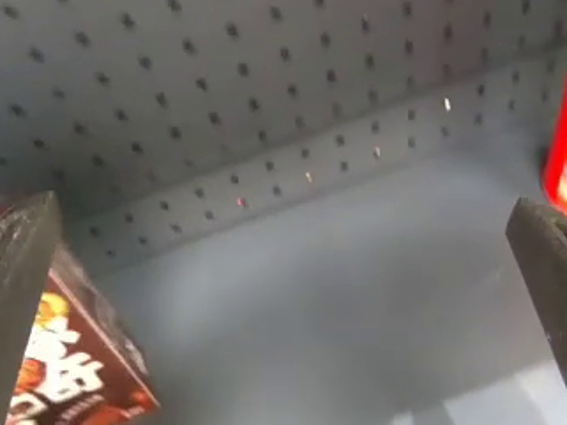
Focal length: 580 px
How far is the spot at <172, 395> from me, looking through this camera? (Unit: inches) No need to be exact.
13
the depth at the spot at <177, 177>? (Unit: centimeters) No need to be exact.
37
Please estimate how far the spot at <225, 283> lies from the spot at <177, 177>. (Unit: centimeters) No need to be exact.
7
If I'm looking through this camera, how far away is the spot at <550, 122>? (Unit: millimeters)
432
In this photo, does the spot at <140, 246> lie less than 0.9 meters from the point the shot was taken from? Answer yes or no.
yes
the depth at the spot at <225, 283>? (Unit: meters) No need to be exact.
0.38
